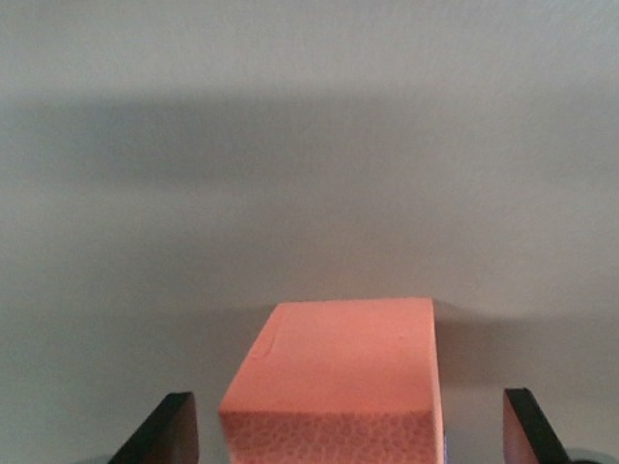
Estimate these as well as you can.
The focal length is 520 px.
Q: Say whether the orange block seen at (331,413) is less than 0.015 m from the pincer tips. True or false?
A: false
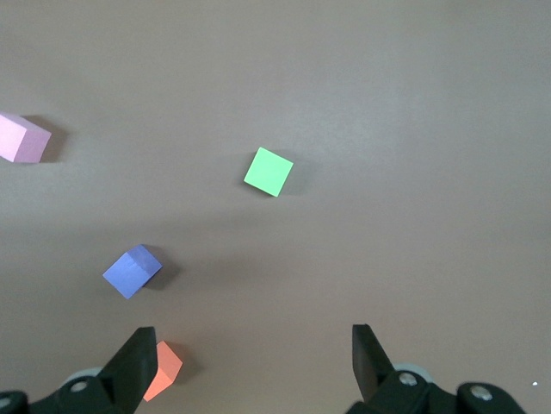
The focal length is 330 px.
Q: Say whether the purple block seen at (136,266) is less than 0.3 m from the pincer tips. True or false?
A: false
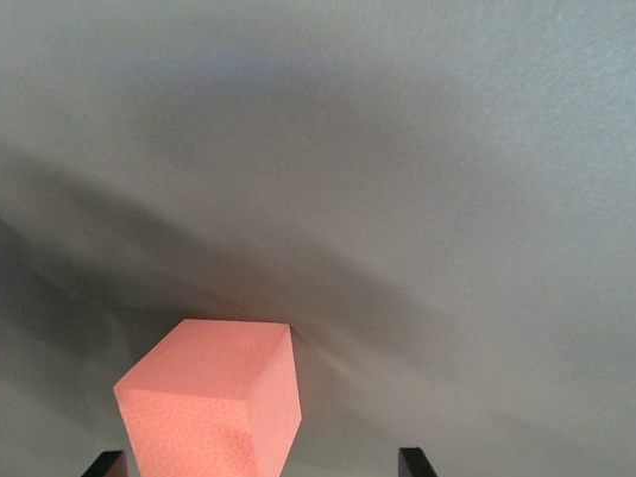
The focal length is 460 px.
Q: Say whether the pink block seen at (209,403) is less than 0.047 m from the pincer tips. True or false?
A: true
